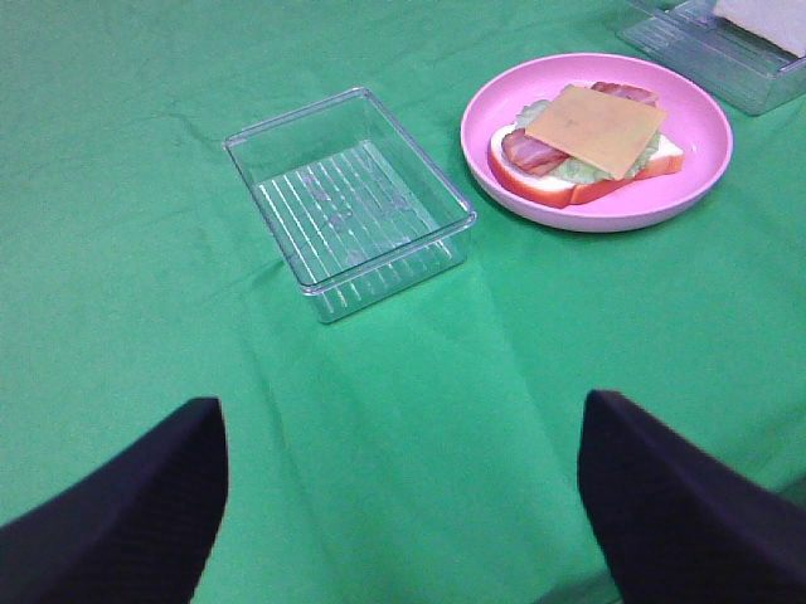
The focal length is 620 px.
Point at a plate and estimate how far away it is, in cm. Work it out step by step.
Location: (698, 126)
Edge pixels: (461, 142), (732, 142)
Size in pixels = 732 − 461 = 271 px
Actual size ≈ 20.7 cm
Distance from the camera = focal length × actual size ÷ size in pixels = 620 × 20.7 ÷ 271 = 47.4 cm
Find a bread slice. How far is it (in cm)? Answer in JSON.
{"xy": [552, 191], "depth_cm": 47.7}
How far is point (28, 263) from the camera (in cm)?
50.7
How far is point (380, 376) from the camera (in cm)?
41.0
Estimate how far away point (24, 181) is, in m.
0.577
